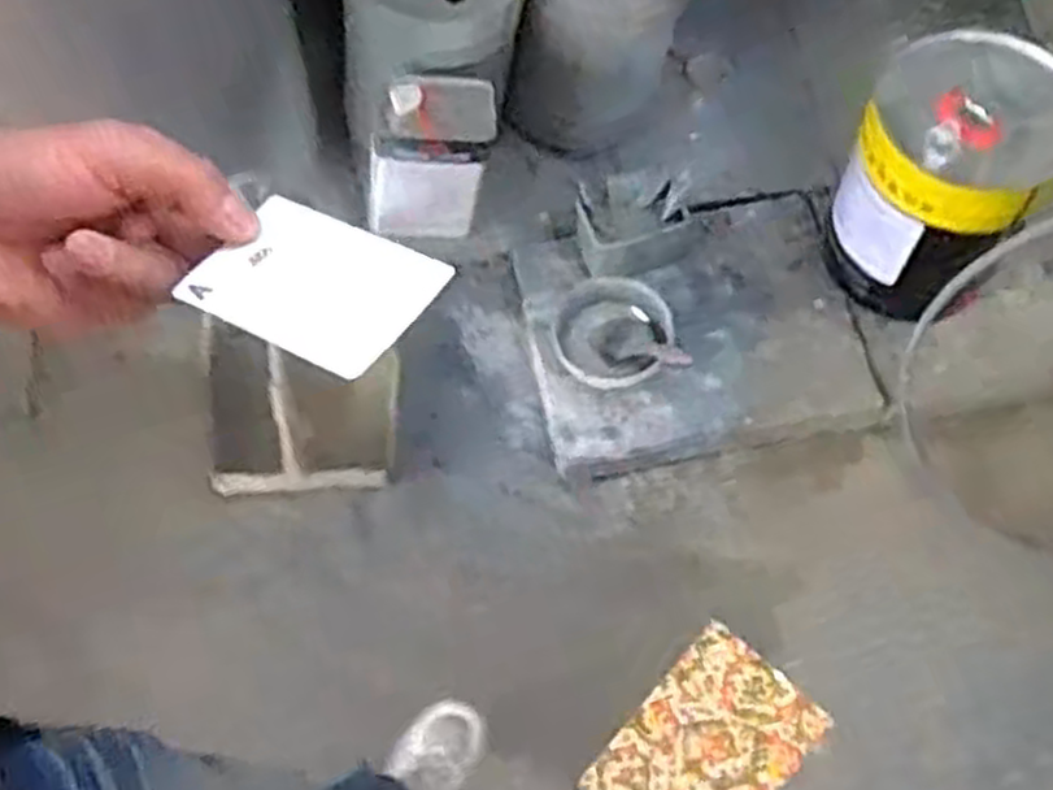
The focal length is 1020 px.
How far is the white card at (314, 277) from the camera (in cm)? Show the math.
Opposite edges: (173, 297), (455, 270)
True size ≈ 9.7 cm
Size in the image = √((455 − 173)² + (297 − 270)²) = 283 px
Distance = focal length × true size ÷ size in the image = 1020 × 9.7 ÷ 283 = 35.0 cm
